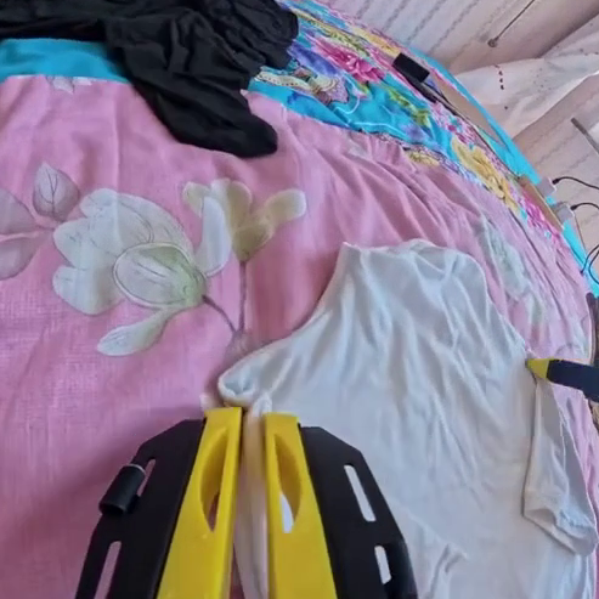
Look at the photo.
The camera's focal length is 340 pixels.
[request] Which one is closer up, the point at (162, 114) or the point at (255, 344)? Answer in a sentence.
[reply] The point at (255, 344) is nearer the lens.
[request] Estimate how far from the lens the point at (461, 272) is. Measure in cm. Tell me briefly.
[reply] Around 27.7 centimetres.
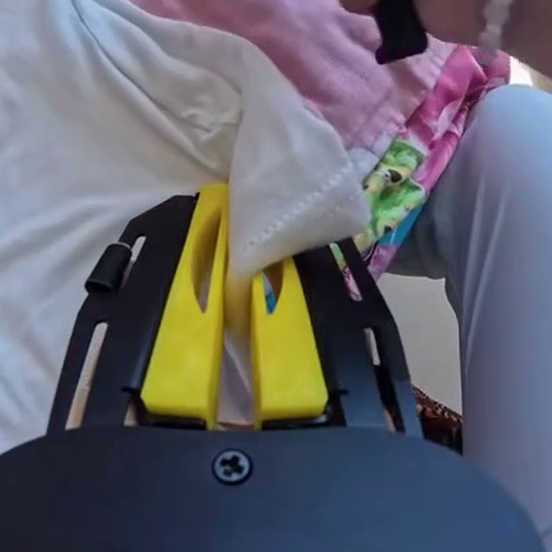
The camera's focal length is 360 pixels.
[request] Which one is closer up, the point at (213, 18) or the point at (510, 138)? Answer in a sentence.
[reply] The point at (213, 18) is nearer the lens.
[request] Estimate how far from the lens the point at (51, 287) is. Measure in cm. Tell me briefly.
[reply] Around 16.7 centimetres.
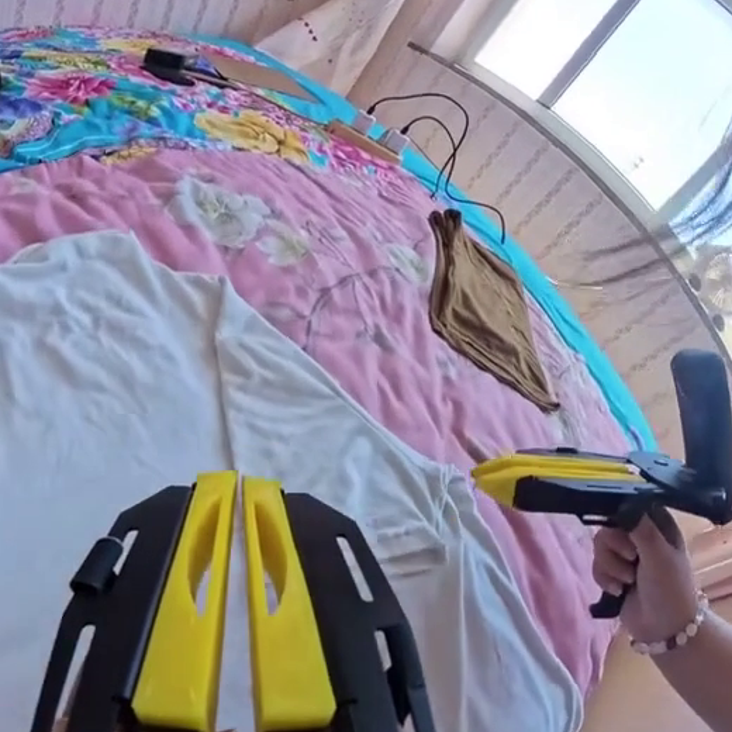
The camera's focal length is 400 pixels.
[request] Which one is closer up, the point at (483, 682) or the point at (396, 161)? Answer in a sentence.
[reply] The point at (483, 682) is nearer the lens.
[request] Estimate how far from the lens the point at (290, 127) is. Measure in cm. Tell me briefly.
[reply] Around 74.0 centimetres.
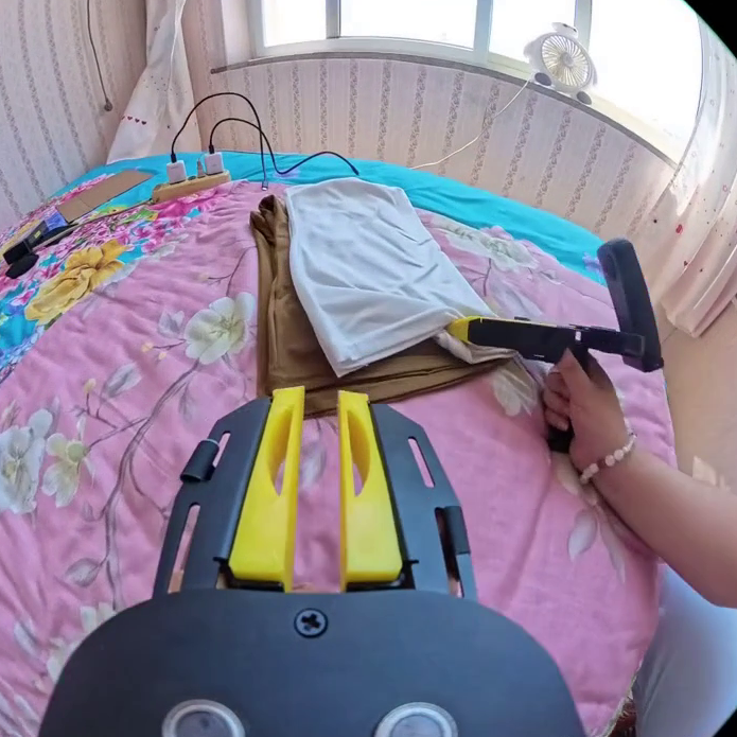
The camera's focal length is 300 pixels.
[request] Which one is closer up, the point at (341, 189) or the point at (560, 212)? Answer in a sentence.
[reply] The point at (341, 189) is nearer the lens.
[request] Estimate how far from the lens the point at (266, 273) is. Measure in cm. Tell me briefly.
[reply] Around 31.6 centimetres.
